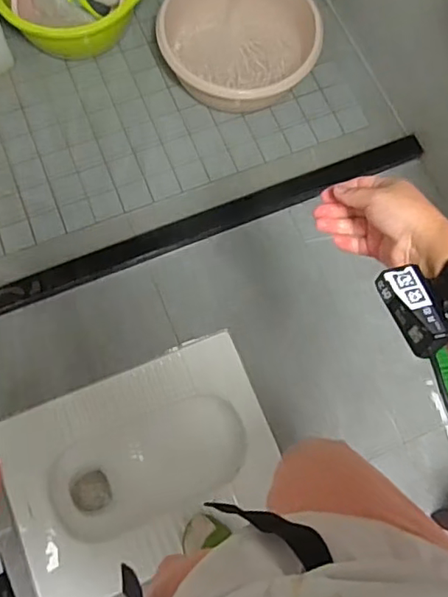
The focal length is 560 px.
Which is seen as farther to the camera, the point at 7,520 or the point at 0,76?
the point at 0,76

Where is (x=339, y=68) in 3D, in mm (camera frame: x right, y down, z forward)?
(320, -639, 1529)

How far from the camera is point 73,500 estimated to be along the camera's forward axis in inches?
51.47

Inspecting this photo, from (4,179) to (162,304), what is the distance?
52.1 centimetres

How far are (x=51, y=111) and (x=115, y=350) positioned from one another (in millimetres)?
676

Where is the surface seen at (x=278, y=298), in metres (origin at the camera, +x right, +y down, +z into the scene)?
(0.134, -0.001, 1.371)

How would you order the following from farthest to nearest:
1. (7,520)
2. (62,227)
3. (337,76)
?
1. (337,76)
2. (62,227)
3. (7,520)

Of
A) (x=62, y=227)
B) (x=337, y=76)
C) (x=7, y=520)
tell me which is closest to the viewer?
(x=7, y=520)

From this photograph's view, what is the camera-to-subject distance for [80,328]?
1355 mm

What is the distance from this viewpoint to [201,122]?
148.8cm

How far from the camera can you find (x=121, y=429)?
1.339 metres

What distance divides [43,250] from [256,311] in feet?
1.811

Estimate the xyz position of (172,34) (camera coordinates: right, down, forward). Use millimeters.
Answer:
(-144, -735, 1512)

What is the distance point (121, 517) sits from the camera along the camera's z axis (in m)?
1.321

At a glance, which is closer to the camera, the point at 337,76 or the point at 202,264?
the point at 202,264

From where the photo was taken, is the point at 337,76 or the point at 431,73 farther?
the point at 337,76

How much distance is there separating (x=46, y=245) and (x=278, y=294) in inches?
23.24

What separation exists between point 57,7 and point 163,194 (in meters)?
0.617

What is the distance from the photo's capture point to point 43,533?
125.5 centimetres

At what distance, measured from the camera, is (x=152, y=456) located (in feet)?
4.373

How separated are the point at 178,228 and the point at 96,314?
296 mm

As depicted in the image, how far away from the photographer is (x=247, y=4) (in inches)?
59.43

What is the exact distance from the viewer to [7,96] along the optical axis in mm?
1464
